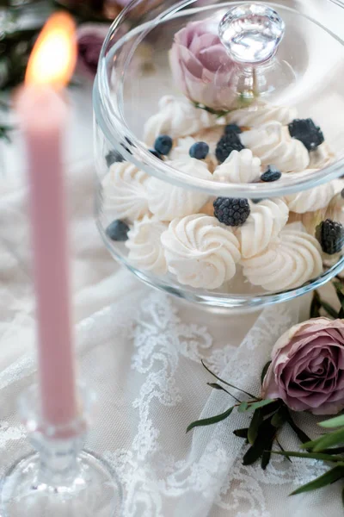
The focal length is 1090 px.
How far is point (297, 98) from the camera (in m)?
0.826
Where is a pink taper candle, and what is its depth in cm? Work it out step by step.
Position in the image: (51, 228)
Opposite edges: (44, 28), (58, 425)
Span in pixels = √((58 − 44)² + (425 − 28)²) = 397 px
True span ≈ 19.7 cm
Distance from the camera = focal length × true span ÷ span in pixels = 1090 × 19.7 ÷ 397 = 54.1 cm
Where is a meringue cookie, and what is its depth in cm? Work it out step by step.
Position in the image: (285, 262)
Opposite edges: (247, 277), (319, 246)
Span in pixels = √((319 − 247)² + (277 − 246)²) = 78 px
True span ≈ 5.6 cm
Distance from the camera = focal length × true span ÷ span in pixels = 1090 × 5.6 ÷ 78 = 78.3 cm
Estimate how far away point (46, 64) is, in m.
0.552
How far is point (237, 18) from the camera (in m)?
0.836
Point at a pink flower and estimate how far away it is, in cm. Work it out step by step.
Position in the image: (203, 65)
Opposite edges: (187, 25), (222, 109)
Span in pixels = √((222 − 187)² + (109 − 25)²) = 91 px
True span ≈ 6.9 cm
Distance from the camera = focal length × true span ÷ span in pixels = 1090 × 6.9 ÷ 91 = 82.6 cm
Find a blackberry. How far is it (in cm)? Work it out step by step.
Position in the image: (231, 210)
Opposite edges: (214, 208), (248, 214)
Span in pixels = √((248 − 214)² + (214 − 208)²) = 35 px
True span ≈ 2.4 cm
Distance from the camera = focal length × true span ÷ span in pixels = 1090 × 2.4 ÷ 35 = 74.7 cm
